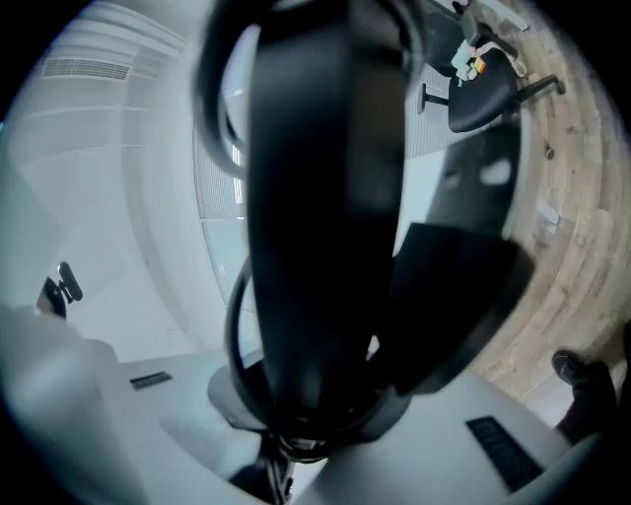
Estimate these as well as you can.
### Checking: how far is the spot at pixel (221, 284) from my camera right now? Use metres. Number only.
1.511

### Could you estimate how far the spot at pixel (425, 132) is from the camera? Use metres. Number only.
0.623

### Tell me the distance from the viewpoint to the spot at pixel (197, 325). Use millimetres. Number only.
2114

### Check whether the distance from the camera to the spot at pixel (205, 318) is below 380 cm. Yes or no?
yes

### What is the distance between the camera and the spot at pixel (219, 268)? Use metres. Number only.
1.421

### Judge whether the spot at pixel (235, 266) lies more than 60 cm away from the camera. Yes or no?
yes

